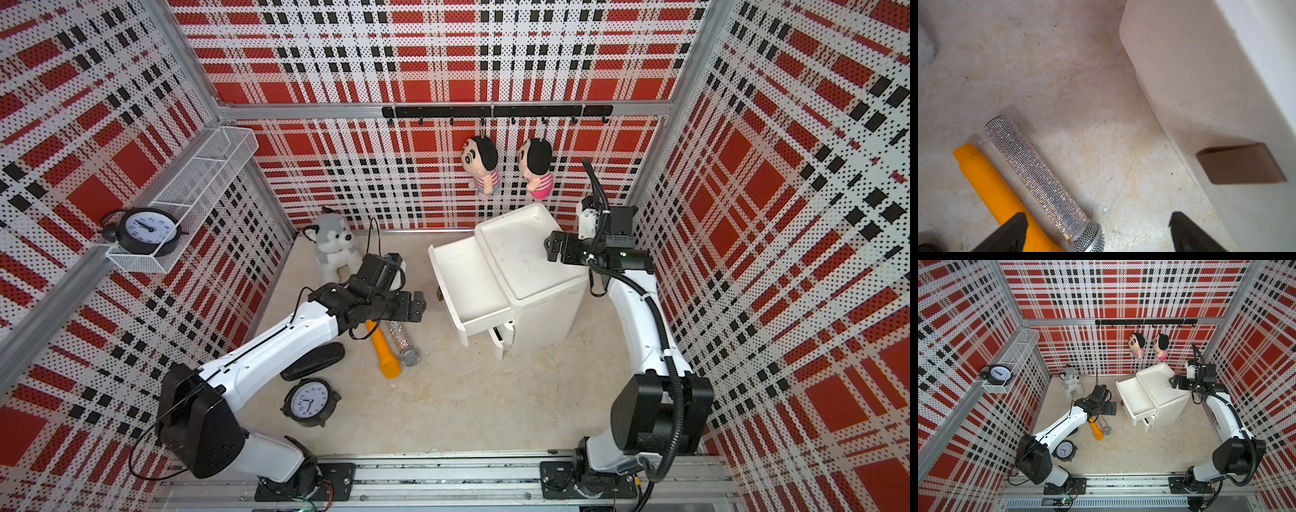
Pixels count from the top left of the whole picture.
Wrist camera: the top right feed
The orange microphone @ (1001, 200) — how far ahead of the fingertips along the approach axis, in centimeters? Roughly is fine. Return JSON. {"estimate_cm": 8}
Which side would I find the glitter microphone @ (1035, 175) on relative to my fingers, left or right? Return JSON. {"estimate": "left"}
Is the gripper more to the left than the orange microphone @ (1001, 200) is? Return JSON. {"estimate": false}
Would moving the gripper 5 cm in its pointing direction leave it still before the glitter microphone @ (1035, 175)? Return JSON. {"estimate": true}
